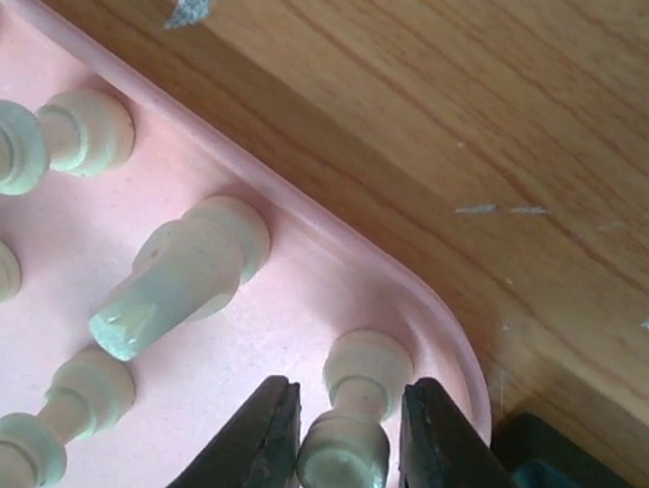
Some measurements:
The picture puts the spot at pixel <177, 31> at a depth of 10 cm.
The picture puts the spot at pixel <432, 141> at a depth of 10 cm.
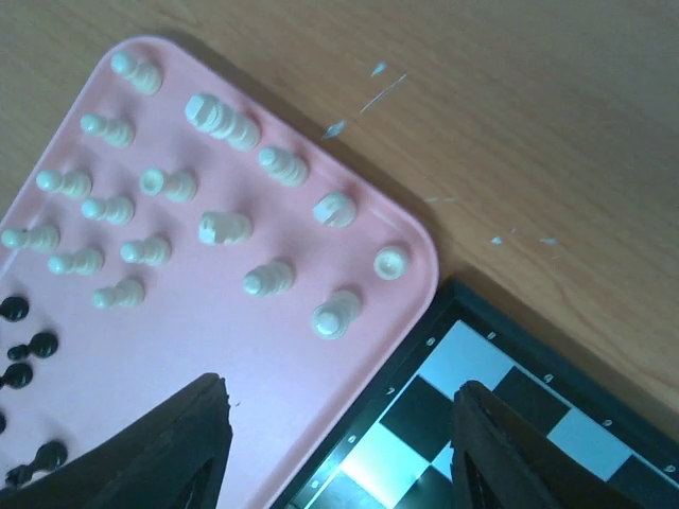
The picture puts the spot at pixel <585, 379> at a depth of 19 cm.
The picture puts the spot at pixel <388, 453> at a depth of 20 cm.
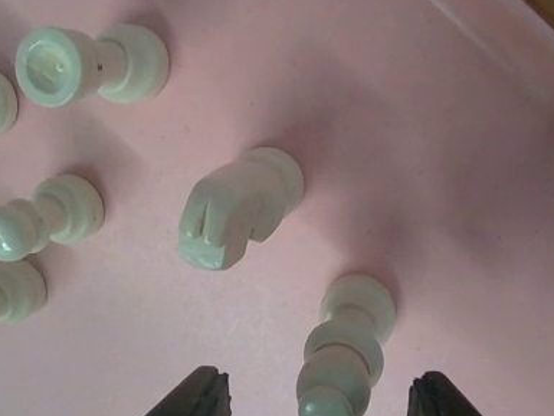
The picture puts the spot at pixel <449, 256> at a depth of 12 cm.
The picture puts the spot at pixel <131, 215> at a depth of 14 cm.
